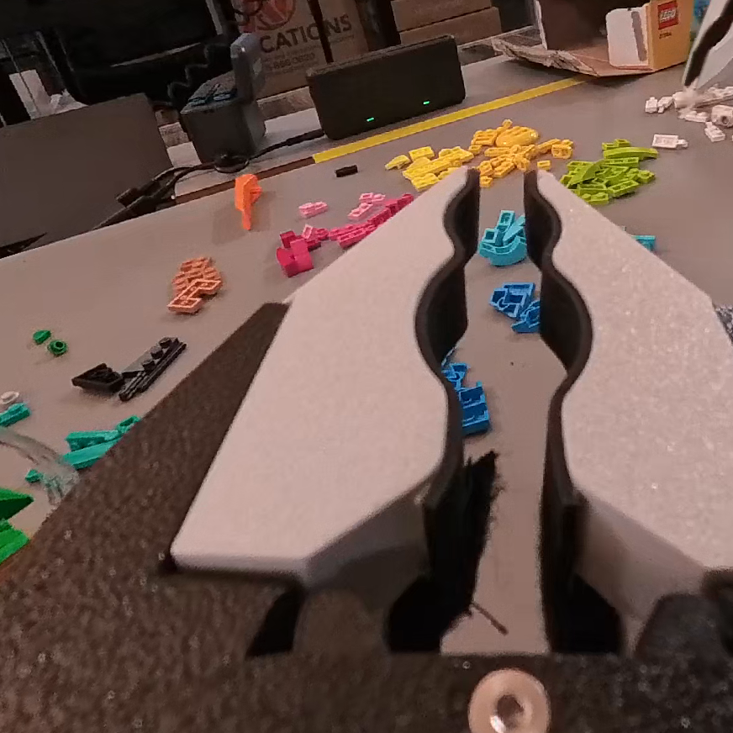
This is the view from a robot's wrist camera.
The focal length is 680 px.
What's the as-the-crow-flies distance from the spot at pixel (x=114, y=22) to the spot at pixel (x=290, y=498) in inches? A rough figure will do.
102
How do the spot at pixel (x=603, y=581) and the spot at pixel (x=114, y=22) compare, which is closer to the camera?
spot at pixel (x=603, y=581)
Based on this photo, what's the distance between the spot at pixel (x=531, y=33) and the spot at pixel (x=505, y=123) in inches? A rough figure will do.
18
